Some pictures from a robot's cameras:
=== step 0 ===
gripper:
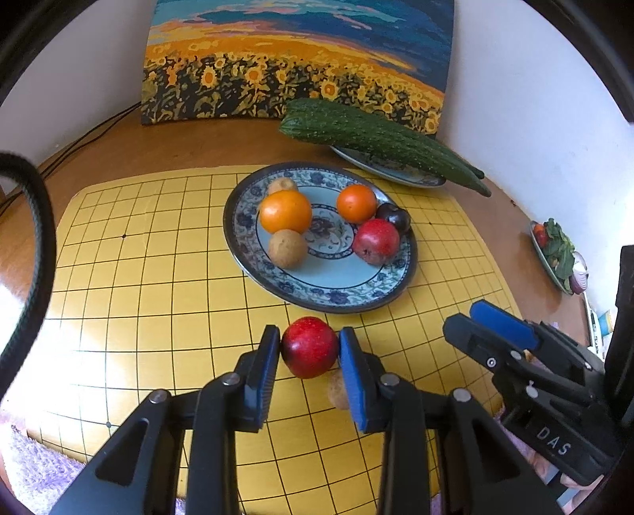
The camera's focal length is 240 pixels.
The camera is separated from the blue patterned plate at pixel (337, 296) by 15 cm.
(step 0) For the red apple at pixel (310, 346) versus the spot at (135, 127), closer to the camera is the red apple at pixel (310, 346).
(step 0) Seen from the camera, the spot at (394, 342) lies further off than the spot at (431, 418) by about 9 cm.
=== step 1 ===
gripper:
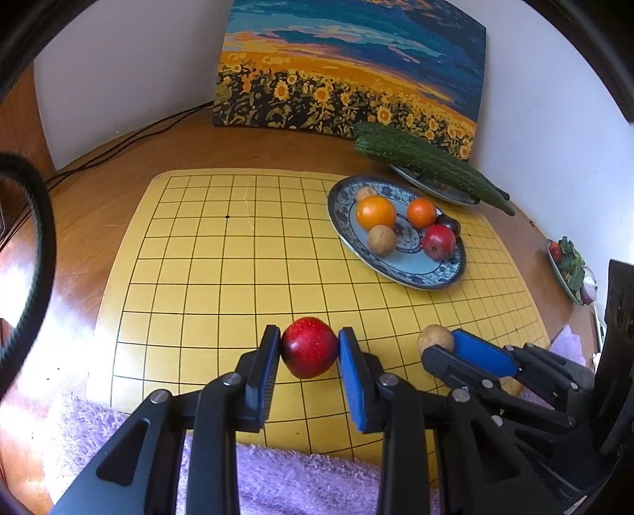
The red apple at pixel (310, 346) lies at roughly 11 cm from the camera.
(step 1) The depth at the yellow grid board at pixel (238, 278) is 17 cm.
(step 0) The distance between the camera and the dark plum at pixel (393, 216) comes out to 17 cm.
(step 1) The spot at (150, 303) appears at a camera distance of 14 cm.
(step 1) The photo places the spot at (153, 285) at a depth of 15 cm.
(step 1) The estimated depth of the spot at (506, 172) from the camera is 41 cm.
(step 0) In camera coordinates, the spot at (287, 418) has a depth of 11 cm.
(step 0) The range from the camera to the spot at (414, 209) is 24 cm.
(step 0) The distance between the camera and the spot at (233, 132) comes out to 26 cm.
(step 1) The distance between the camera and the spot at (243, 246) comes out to 18 cm.
